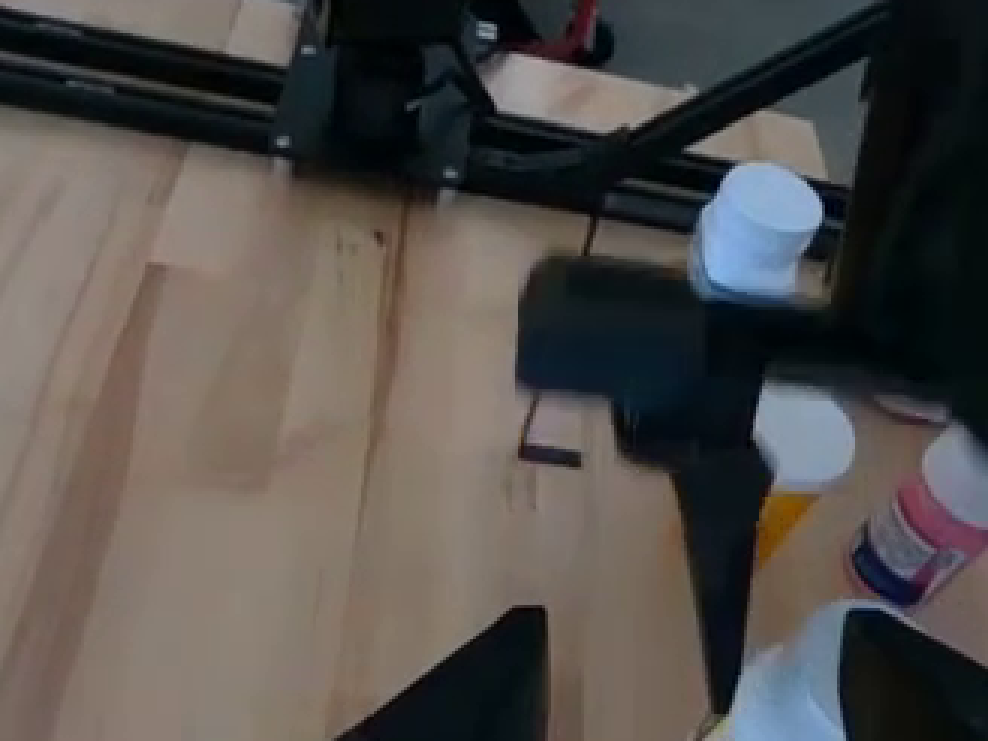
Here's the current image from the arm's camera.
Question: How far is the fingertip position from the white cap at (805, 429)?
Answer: Around 22.6 cm.

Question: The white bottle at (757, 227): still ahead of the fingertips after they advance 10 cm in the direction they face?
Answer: Yes.

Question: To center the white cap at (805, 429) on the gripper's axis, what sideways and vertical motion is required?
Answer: 5.1 cm right, 3.6 cm down.

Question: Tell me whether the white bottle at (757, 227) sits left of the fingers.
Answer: No.

